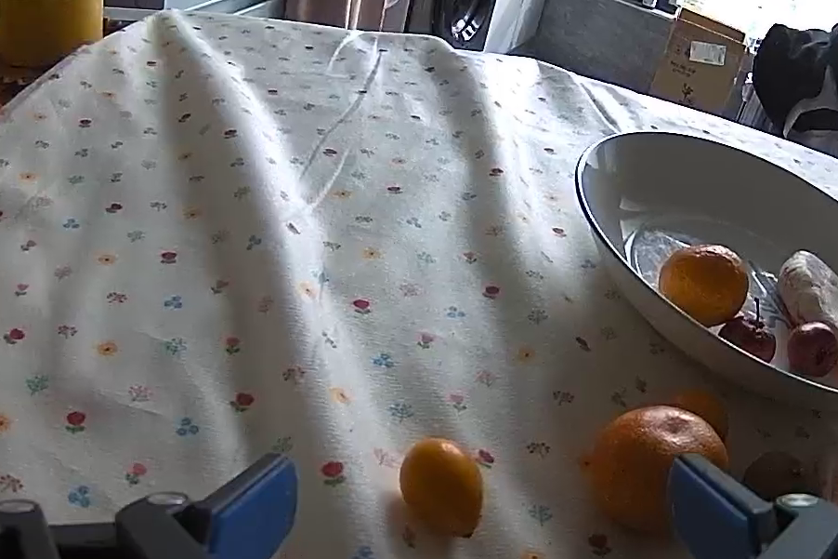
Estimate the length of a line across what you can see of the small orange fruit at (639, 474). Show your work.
Real size ≈ 4.2 cm
Opposite edges: (604, 512), (696, 415)
Apparent size = sqrt((696 - 604)^2 + (512 - 415)^2) = 134 px
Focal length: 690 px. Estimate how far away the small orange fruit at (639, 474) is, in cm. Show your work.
Distance from the camera = focal length * real size / apparent size = 690 * 4.2 / 134 = 21.6 cm
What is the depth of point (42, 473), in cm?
17.0
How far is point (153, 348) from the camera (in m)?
0.218
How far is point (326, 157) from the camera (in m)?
0.343
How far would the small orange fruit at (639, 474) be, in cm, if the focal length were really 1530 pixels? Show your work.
Distance from the camera = focal length * real size / apparent size = 1530 * 4.2 / 134 = 48.0 cm
